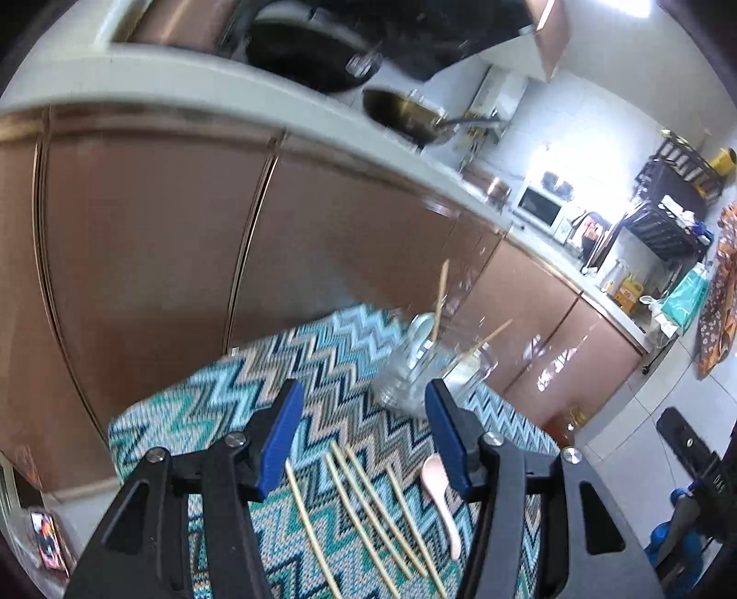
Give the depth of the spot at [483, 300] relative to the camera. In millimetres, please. The spot at [483, 300] is at a depth of 1261 millimetres.
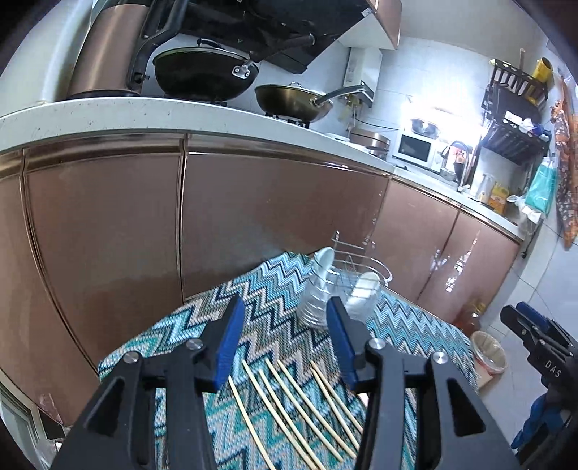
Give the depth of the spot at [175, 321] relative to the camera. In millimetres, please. The spot at [175, 321] is at a depth of 320 millimetres.
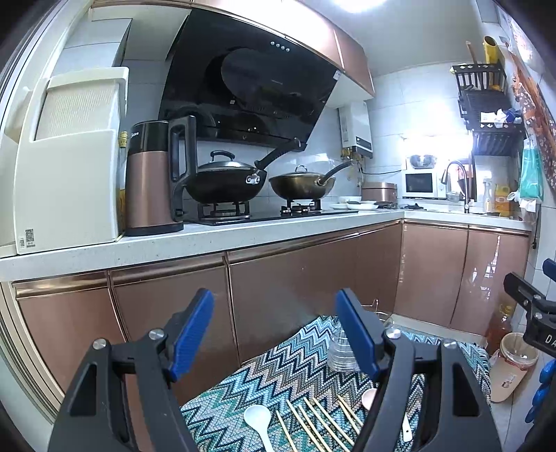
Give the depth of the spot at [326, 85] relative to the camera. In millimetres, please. The spot at [326, 85] is at a depth of 944 millimetres.
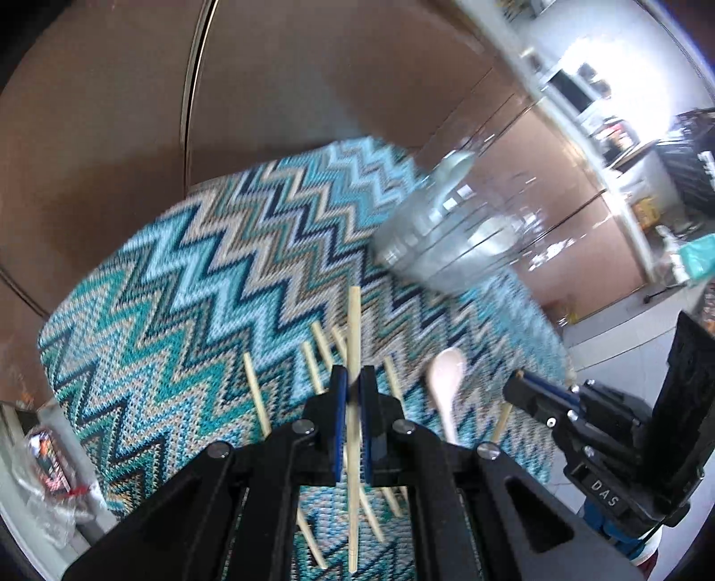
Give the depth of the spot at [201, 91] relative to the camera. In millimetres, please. The spot at [201, 91] is at a depth of 163 millimetres.
